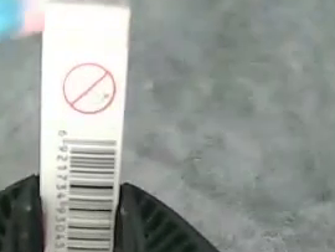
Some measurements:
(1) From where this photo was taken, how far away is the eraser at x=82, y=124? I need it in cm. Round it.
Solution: About 12 cm.
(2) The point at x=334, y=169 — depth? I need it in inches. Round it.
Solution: It's about 9 in away.
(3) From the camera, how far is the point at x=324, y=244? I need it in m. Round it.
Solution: I'd estimate 0.23 m.
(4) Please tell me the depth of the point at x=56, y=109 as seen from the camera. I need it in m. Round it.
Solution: The point at x=56, y=109 sits about 0.12 m away.
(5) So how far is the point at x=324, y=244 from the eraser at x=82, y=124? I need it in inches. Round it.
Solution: Around 6 in, point to point.
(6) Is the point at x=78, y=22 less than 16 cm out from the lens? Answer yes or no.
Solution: yes
